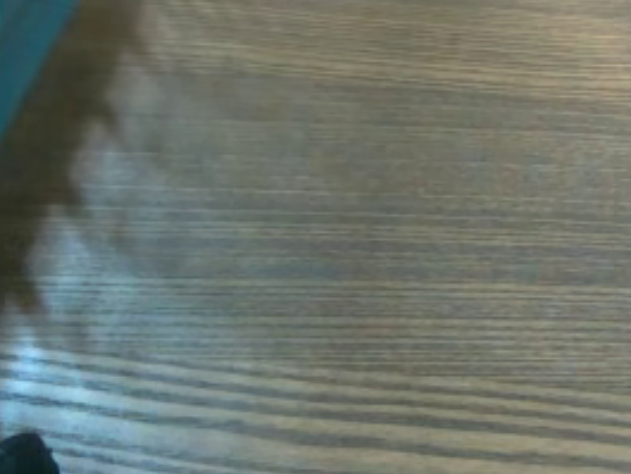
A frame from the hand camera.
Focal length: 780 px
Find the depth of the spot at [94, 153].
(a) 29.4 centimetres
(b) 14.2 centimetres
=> (a)
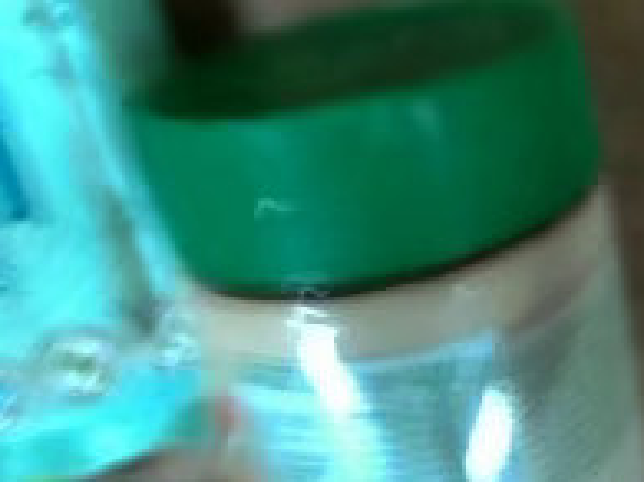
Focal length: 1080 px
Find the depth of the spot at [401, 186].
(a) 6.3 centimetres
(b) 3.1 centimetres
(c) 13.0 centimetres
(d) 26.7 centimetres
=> (c)
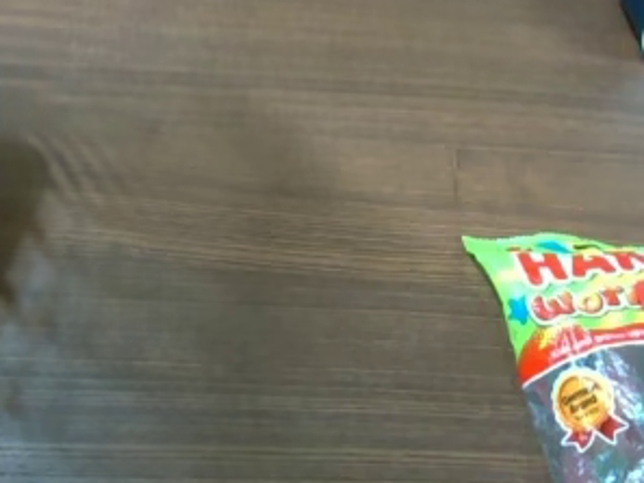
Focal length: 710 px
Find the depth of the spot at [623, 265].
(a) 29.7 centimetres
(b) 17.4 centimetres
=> (a)
